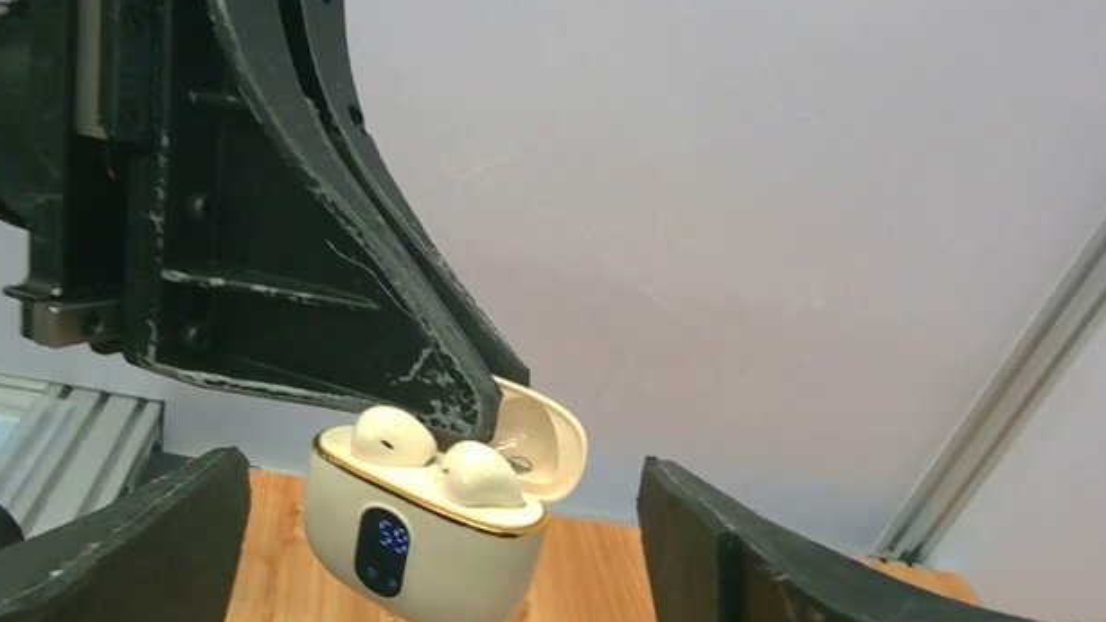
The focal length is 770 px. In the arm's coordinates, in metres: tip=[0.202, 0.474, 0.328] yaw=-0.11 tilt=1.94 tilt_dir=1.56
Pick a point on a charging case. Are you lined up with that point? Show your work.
Charging case: at (434, 559)
Where the gripper would land if lowered vertically: (441, 471)
Offset right in the picture: about 0.001 m
Offset up in the picture: about -0.013 m
Picture right, in the arm's axes = (cos(yaw), sin(yaw)) = (cos(-0.11), sin(-0.11)) = (0.994, -0.110)
Picture up, in the arm's axes = (-sin(yaw), cos(yaw)) = (0.110, 0.994)
Move = offset right * picture right + offset up * picture up = 0.001 * (0.994, -0.110) + (-0.013) * (0.110, 0.994) = (0.000, -0.013) m
New position = tip + move = (0.202, 0.474) + (0.000, -0.013) = (0.202, 0.461) m
Distance to move = sqrt(0.000^2 + (-0.013)^2) = 0.013 m
Lined up (within 0.02 m)? 0.013 < 0.02, so yes
